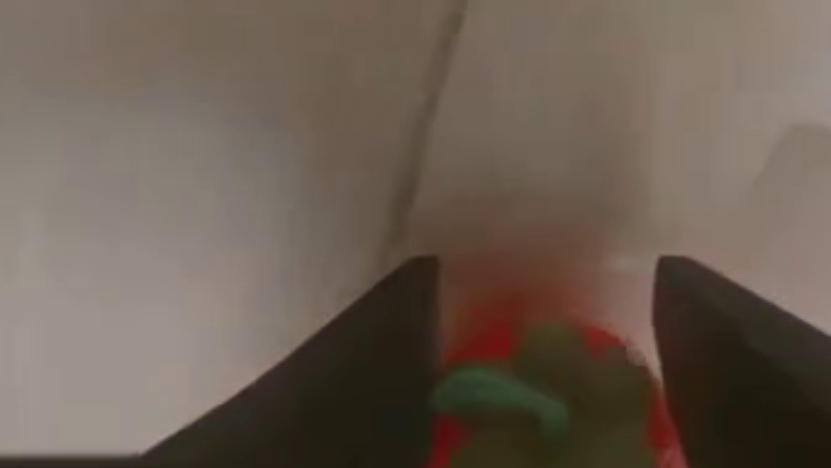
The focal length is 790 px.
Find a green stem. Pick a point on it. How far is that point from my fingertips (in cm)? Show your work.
Where the fingertips would meet: at (561, 281), depth ≈ 10.9 cm
Green stem: at (476, 388), depth ≈ 9.5 cm
Forward = object depth − fingertip depth = 9.5 − 10.9 = -1.4 cm
Right of the fingertips ≈ -1.2 cm
Down from the fingertips ≈ 1.1 cm
Total distance = √(forward² + right² + down²) = √((-1.4)² + (-1.2)² + 1.1²) = 2.1 cm
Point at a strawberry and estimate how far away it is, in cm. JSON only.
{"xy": [556, 461], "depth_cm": 9.3}
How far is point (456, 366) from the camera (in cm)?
10.0
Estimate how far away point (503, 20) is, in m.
0.097
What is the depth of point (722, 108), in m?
0.108
